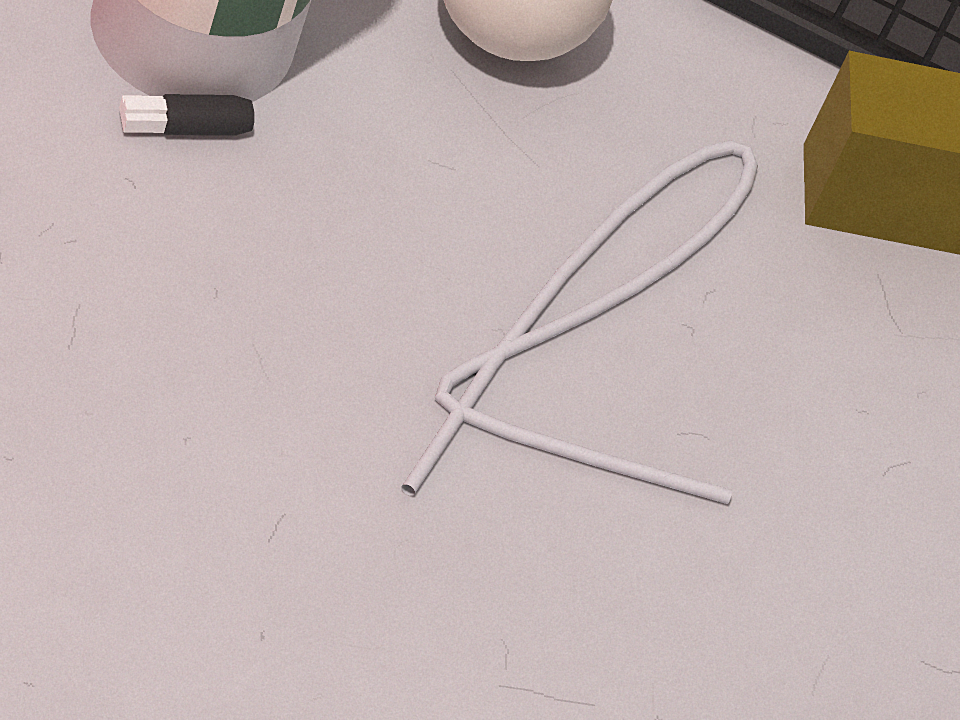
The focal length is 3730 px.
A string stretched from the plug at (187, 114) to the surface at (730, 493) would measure 0.24 metres.
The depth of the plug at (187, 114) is 1.33 metres.
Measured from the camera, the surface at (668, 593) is 1.27 metres away.
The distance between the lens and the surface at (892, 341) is 1.36 metres.
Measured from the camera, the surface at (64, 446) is 1.24 metres away.
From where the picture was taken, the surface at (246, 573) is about 1.23 metres away.
